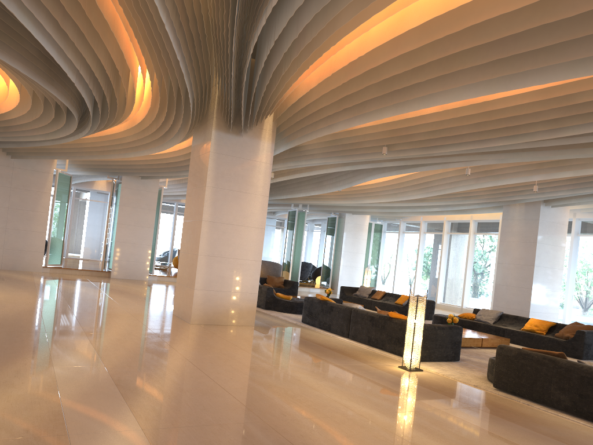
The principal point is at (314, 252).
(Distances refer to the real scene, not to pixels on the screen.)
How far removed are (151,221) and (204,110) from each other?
9348mm

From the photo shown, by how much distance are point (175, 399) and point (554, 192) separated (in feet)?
34.4

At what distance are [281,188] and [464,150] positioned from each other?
10.1 meters

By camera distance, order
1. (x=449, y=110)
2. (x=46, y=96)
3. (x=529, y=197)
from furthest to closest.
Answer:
(x=529, y=197) → (x=46, y=96) → (x=449, y=110)

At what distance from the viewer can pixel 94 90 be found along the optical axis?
807 centimetres

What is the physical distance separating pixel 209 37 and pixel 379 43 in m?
2.23

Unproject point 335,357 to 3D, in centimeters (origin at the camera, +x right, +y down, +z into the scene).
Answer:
(31, 155, 754)

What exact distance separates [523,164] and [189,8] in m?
7.50

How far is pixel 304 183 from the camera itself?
16.6 meters

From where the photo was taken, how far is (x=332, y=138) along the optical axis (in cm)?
1035

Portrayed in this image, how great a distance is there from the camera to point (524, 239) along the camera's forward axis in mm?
14176

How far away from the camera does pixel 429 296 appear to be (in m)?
21.0

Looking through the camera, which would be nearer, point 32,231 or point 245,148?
point 245,148

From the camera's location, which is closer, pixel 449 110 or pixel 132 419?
pixel 132 419

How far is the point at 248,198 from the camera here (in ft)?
31.7

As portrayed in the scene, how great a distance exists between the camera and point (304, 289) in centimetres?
2166

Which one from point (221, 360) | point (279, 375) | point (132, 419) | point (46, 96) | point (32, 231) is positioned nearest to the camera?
point (132, 419)

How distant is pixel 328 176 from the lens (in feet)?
48.7

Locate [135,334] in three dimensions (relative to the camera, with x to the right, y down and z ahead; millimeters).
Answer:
(-2650, 1223, 7624)

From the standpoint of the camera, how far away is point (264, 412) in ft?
15.0

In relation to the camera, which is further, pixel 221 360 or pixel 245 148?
pixel 245 148

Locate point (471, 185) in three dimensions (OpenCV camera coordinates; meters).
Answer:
(3.81, -1.62, 12.49)

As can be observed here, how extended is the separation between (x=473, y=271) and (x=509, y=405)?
13873mm
